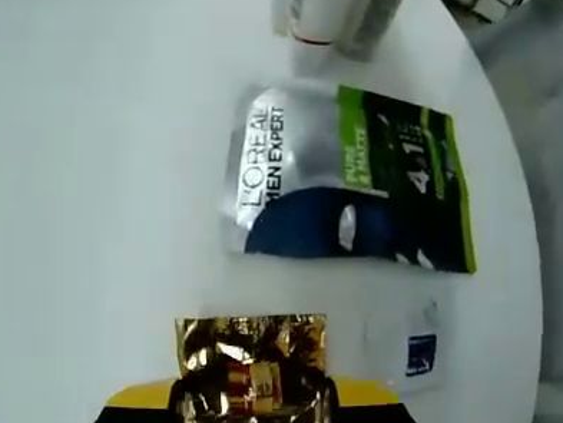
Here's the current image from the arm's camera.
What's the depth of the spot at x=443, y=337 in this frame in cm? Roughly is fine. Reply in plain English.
Roughly 15 cm.

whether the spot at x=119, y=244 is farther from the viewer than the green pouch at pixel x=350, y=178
no

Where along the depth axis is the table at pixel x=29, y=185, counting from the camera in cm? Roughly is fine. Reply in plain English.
It's roughly 14 cm from the lens.

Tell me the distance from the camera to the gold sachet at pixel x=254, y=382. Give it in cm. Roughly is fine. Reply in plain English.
The depth is 11 cm.

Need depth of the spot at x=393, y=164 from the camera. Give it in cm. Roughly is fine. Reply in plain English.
The spot at x=393, y=164 sits about 18 cm away.

